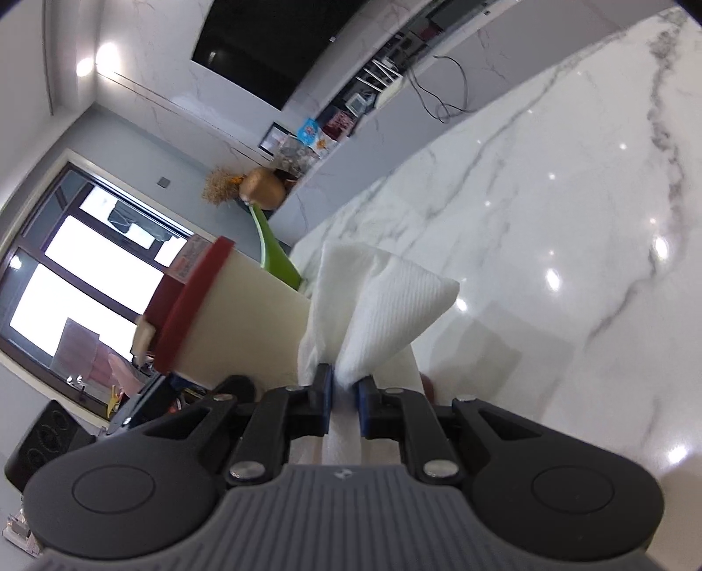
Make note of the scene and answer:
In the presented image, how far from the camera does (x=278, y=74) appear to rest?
1427 millimetres

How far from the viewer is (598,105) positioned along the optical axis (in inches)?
7.29

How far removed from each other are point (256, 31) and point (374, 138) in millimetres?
847

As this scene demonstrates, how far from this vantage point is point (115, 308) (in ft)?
8.065

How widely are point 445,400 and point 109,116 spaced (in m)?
3.215

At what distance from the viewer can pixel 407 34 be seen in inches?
44.86

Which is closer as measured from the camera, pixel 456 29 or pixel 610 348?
pixel 610 348

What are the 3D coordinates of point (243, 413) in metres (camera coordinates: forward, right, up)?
(0.082, -0.028, -0.032)

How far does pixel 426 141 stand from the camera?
4.574ft

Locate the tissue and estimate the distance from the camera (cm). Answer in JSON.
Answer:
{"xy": [377, 312], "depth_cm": 12.3}

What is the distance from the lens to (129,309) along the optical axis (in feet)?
8.264

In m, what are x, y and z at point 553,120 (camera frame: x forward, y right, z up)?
(0.231, 0.195, 0.165)

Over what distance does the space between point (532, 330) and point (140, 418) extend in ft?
0.869

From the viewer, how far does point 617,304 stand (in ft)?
0.434

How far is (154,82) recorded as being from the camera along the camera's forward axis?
1.664 meters

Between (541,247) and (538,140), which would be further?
(538,140)

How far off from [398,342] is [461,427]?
1.88 inches
